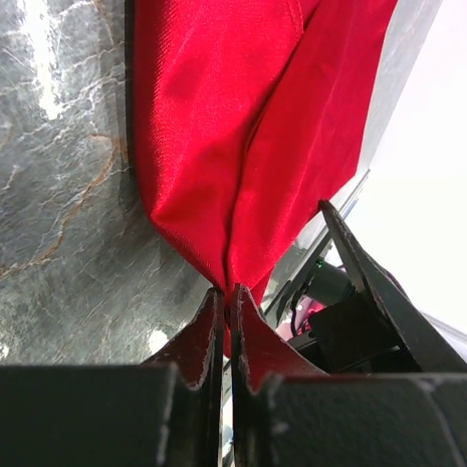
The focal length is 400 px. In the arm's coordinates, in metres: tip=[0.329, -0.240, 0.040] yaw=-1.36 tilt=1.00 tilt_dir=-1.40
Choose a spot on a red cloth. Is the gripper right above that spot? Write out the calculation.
Red cloth: at (252, 94)
Going straight down, the gripper lands at: (157, 252)
Gap right in the picture ≈ 0.064 m
Gap up in the picture ≈ 0.038 m
Picture right, in the arm's axes = (cos(yaw), sin(yaw)) = (cos(-1.36), sin(-1.36)) = (0.209, -0.978)
Picture up, in the arm's axes = (-sin(yaw), cos(yaw)) = (0.978, 0.209)
Move = gap right * picture right + gap up * picture up = 0.064 * (0.209, -0.978) + 0.038 * (0.978, 0.209) = (0.051, -0.055) m
Target = tip + move = (0.329, -0.240) + (0.051, -0.055) = (0.380, -0.295) m
Distance to move = sqrt(0.051^2 + (-0.055)^2) = 0.075 m
Lined up (within 0.02 m)? 0.075 >= 0.02, so no
